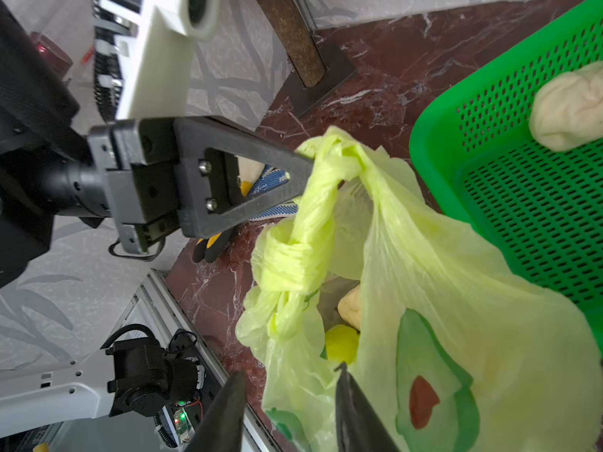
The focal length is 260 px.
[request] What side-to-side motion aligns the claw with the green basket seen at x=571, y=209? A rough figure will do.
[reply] Looks like 12 in to the right.
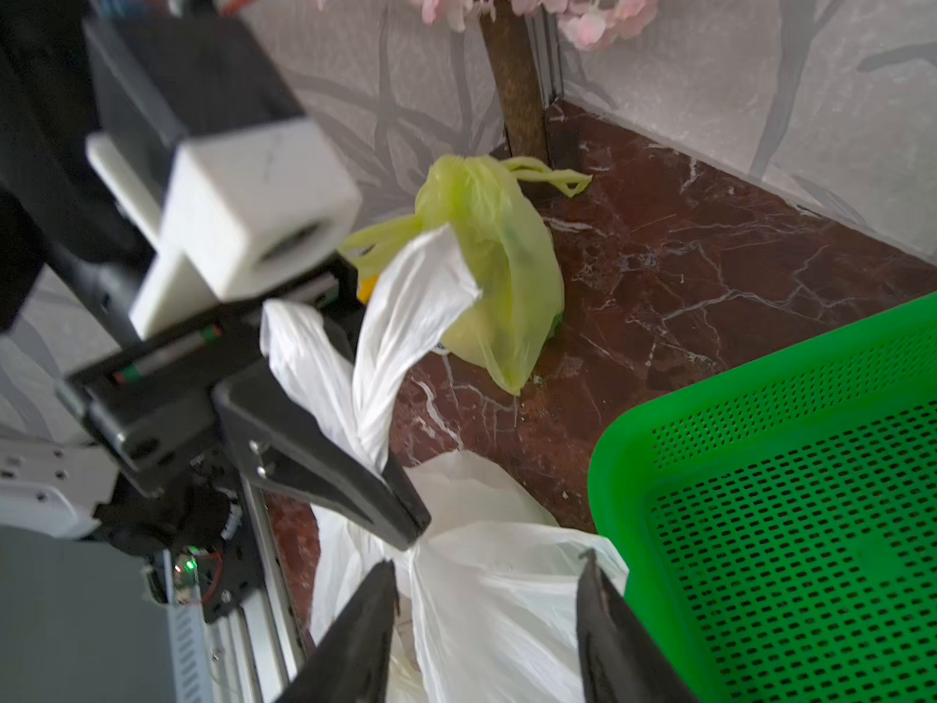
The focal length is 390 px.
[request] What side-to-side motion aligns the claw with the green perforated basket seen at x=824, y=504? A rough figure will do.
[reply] Looks like 11 in to the right.
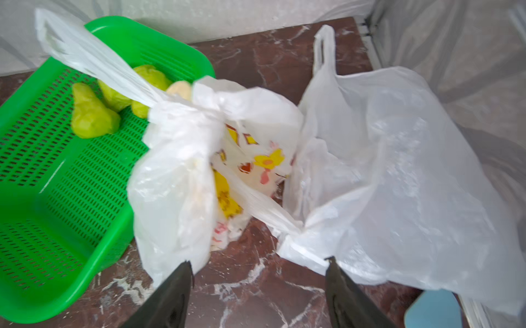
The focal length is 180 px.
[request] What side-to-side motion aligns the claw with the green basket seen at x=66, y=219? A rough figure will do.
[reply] Looks like 13 in to the left.
